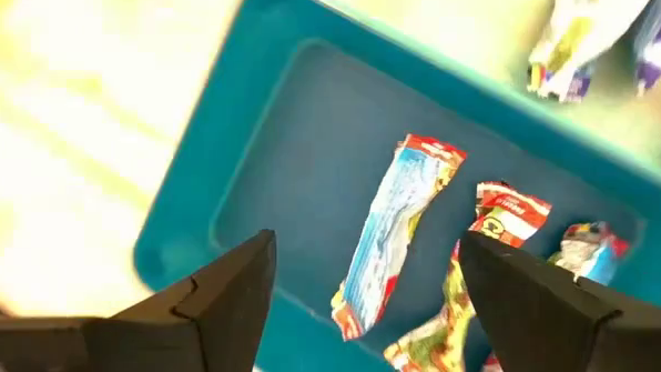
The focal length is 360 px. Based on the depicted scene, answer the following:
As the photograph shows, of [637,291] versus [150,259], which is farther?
[150,259]

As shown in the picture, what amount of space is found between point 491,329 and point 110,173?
0.302m

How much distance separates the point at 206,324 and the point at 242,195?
0.206 metres

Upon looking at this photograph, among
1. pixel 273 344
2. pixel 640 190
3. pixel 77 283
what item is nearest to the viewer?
pixel 640 190

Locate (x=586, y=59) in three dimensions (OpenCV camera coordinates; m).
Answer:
(0.119, -0.059, 0.164)

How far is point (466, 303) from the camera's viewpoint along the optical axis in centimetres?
19.4

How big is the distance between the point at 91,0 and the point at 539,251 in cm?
36.3

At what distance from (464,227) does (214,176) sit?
0.167m

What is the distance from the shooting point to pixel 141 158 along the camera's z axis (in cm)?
28.1

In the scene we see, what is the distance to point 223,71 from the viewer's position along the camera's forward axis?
0.194 m

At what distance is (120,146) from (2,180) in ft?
0.477

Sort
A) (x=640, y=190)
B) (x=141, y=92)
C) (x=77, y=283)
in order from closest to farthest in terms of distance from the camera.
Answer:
(x=640, y=190), (x=141, y=92), (x=77, y=283)

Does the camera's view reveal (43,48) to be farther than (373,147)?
Yes

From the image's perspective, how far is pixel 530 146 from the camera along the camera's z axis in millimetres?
202

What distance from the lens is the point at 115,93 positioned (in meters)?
0.279

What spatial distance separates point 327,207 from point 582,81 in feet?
0.537

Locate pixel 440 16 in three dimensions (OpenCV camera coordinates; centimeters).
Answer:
(6.5, -10.0, 21.0)

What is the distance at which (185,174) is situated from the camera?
8.62 inches

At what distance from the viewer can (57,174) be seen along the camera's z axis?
1.013ft

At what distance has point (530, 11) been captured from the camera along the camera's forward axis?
0.646ft

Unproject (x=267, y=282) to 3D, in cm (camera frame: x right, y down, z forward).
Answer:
(-1.6, 2.5, 9.5)

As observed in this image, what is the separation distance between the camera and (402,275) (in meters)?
0.236

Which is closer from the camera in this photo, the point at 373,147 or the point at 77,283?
the point at 373,147
